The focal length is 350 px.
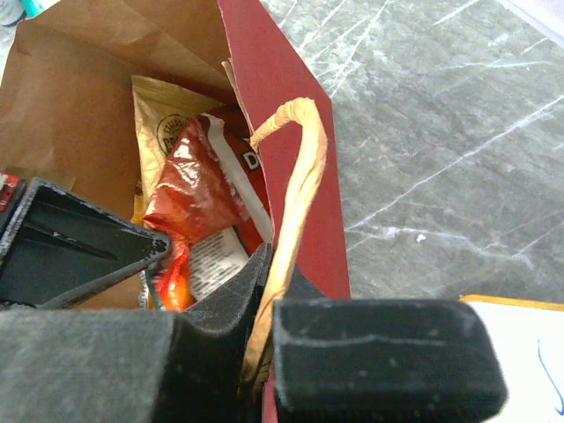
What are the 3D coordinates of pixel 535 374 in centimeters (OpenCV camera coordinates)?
(22.3, 14.9, 31.0)

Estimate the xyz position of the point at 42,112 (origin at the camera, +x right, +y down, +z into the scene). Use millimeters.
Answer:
(-154, -60, 214)

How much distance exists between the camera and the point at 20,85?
199mm

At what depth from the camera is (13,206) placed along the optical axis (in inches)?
6.29

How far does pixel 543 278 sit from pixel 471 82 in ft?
0.74

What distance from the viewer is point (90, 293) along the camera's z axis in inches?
7.01

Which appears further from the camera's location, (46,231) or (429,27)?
(429,27)

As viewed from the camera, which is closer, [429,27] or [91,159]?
[91,159]

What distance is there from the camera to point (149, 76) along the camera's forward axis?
253mm

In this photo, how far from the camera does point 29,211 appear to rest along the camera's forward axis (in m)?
0.17

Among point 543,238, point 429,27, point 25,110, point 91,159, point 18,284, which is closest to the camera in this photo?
point 18,284

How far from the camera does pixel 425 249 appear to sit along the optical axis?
38.6 centimetres

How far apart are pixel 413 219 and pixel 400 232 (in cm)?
2.0

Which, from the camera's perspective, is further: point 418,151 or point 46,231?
point 418,151

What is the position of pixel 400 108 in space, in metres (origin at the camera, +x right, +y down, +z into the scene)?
(0.129, -0.116, 0.399)

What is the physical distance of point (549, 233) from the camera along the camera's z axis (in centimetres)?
36.4

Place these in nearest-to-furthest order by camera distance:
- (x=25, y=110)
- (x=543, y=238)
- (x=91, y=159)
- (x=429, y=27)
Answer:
(x=25, y=110)
(x=91, y=159)
(x=543, y=238)
(x=429, y=27)

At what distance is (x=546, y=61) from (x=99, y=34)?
432 millimetres

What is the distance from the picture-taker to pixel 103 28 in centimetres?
19.9

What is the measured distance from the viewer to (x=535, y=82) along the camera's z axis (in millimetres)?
374

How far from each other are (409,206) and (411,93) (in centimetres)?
13.0

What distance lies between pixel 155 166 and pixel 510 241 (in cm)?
36.2

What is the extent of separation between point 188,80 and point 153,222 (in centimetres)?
11.4
